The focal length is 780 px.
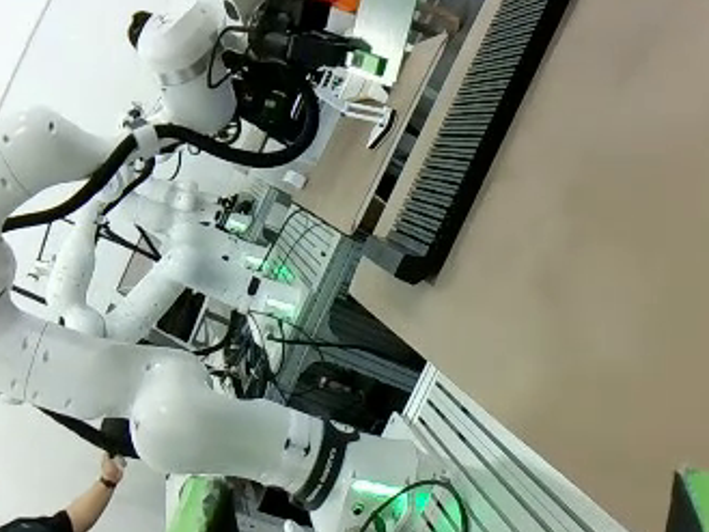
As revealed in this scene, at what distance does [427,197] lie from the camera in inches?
38.39

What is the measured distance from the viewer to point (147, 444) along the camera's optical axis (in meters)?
0.94

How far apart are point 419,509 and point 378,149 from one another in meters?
1.31

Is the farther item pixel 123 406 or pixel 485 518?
pixel 123 406

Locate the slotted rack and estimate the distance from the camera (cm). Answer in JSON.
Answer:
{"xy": [479, 91], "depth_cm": 97.0}

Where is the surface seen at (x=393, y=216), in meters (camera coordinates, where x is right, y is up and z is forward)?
(0.055, 0.071, 1.112)

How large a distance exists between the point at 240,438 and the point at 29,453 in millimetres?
4355

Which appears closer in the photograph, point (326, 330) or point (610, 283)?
point (610, 283)

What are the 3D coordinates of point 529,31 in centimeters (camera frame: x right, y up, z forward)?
(20.7, 28.4, 89.1)

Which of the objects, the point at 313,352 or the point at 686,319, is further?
the point at 313,352

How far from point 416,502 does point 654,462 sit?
0.59 metres

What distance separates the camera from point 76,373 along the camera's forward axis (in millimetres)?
947

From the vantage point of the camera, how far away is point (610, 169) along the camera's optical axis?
2.118ft

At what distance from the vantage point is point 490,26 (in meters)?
1.06

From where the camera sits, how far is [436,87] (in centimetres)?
200.4

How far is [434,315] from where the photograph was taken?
86.2 centimetres

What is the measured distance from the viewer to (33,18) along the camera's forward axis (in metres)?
4.53

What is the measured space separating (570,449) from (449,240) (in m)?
0.40

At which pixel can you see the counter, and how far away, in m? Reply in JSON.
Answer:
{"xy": [705, 276], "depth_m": 0.478}
